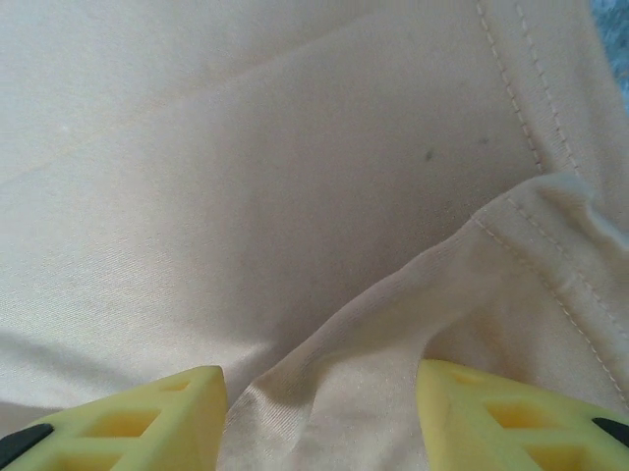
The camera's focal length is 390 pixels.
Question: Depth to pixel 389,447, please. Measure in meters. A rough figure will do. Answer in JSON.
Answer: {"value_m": 0.11}

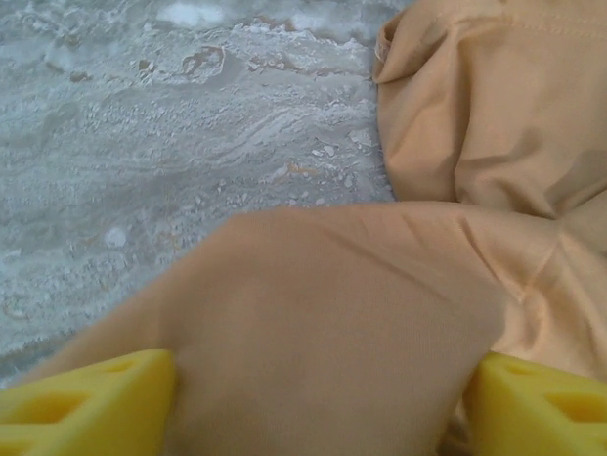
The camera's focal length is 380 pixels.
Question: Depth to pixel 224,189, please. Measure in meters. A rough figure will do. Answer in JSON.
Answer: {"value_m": 0.18}

